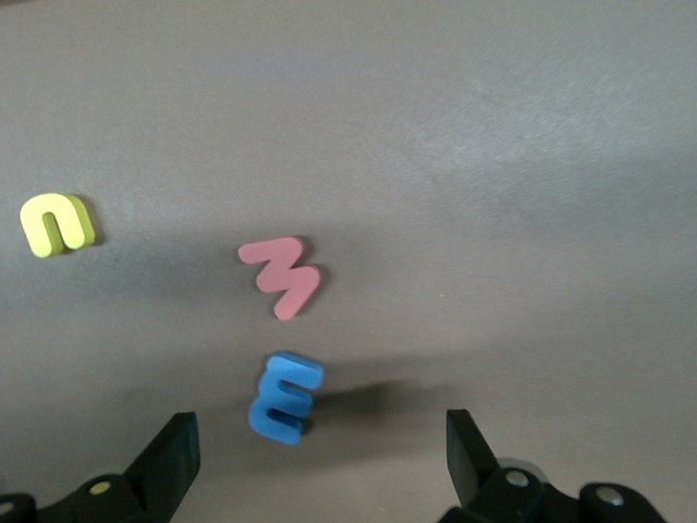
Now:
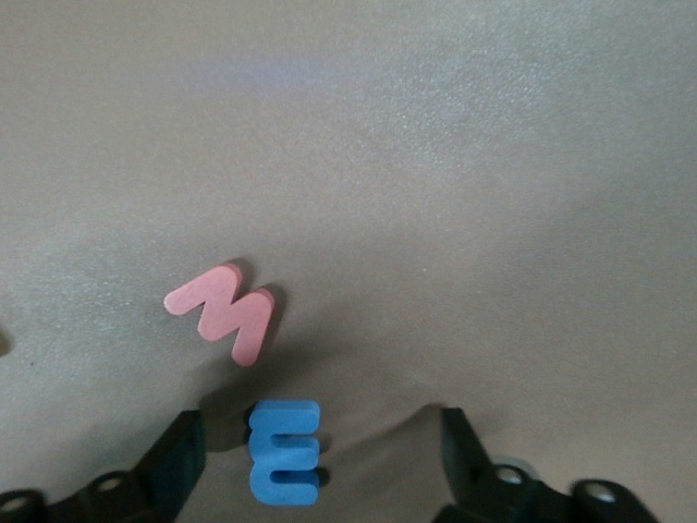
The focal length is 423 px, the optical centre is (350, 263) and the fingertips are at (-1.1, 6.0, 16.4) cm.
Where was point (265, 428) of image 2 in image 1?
[276, 372]
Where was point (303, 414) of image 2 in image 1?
[309, 372]
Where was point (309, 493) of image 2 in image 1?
[293, 435]
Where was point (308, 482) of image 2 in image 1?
[294, 426]
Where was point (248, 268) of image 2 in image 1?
[309, 247]
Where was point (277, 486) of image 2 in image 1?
[269, 421]
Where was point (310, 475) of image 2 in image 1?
[297, 422]
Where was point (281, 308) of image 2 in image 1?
[323, 286]
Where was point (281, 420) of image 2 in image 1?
[292, 370]
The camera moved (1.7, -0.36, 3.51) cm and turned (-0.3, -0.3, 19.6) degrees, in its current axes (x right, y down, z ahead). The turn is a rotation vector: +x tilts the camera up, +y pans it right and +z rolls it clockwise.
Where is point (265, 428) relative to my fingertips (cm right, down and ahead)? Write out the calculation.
Match in image 1: (276, 372)
Lens distortion: small
With the camera's turn undone = (276, 372) rotated by (0.3, 0.3, -19.6) degrees = (319, 388)
Shift in x = 319 - 265 = 54 px
Pixels from centre = 319 - 350 = -31 px
Depth = (focal length * move right - pixels from centre * move ahead) / shift = (423 * 1.7 - (-31) * 3.51) / 54 = (719.1 - (-108.81)) / 54 = 827.91 / 54 = 15.3 cm
Right of the camera = (x - centre x) * depth / focal length = (265 - 350) * 15.3 / 423 = -3.1 cm
Down from the camera = (y - centre y) * depth / focal length = (428 - 263) * 15.3 / 423 = 6.0 cm
From the fingertips = (right, down, depth) - fingertips = (-3.1, 6.0, 15.3) - (-1.1, 6.0, 16.4) = (-2.0, 0.0, -1.1) cm
Between the fingers? maybe
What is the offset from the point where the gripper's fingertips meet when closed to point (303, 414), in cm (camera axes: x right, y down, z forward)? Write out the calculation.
Match in image 1: (309, 372)
Lens distortion: small
With the camera's turn undone = (309, 372) rotated by (0.3, 0.3, -19.6) degrees = (350, 377)
Shift in x = 350 - 303 = 47 px
Pixels from centre = 350 - 350 = 0 px
Depth = (focal length * move right - pixels from centre * move ahead) / shift = (423 * 1.7 - 0 * 3.51) / 47 = (719.1 - 0) / 47 = 719.1 / 47 = 15.3 cm
Right of the camera = (x - centre x) * depth / focal length = (303 - 350) * 15.3 / 423 = -1.7 cm
Down from the camera = (y - centre y) * depth / focal length = (414 - 263) * 15.3 / 423 = 5.5 cm
From the fingertips = (right, down, depth) - fingertips = (-1.7, 5.5, 15.3) - (-1.1, 6.0, 16.4) = (-0.6, -0.5, -1.1) cm
Between the fingers? yes
